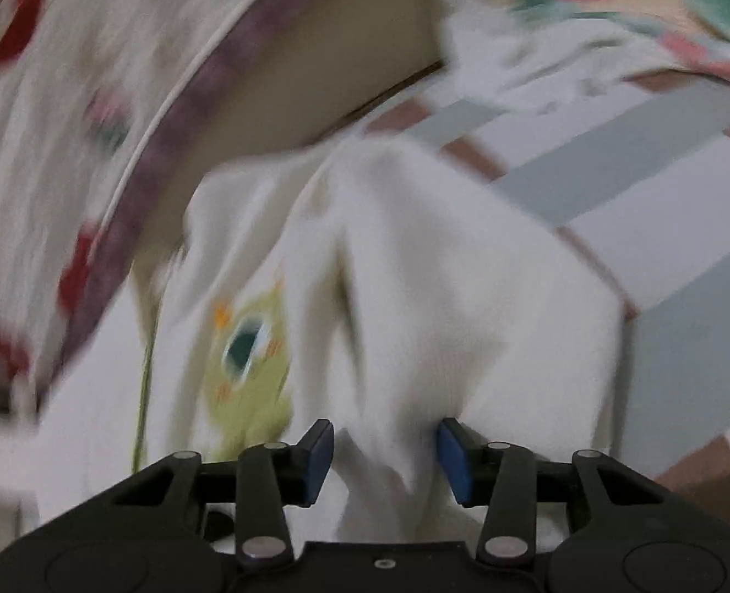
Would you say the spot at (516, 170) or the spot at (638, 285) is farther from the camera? the spot at (516, 170)
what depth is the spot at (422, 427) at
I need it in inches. 5.1in
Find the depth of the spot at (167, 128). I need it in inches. 14.9in
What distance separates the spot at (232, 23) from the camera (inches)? 12.5in
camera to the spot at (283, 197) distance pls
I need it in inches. 12.0in
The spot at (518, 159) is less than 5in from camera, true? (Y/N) N
